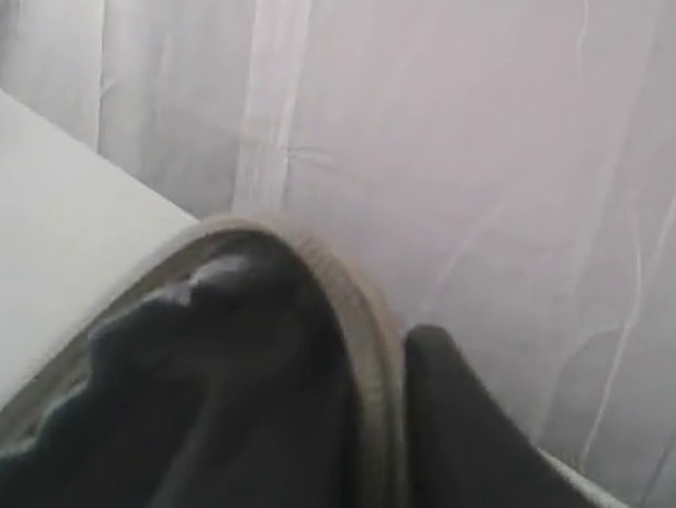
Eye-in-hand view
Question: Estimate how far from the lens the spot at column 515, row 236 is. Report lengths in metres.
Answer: Estimated at 0.628 m.

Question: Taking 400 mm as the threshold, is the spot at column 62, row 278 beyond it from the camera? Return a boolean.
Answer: true

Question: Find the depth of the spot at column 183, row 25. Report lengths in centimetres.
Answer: Looks like 79.0 cm.

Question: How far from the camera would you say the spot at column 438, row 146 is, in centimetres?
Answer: 64.5 cm from the camera.

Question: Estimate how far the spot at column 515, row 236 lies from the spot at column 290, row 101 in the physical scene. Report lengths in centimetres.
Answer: Close to 22.9 cm.

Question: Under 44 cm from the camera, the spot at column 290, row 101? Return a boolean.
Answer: false

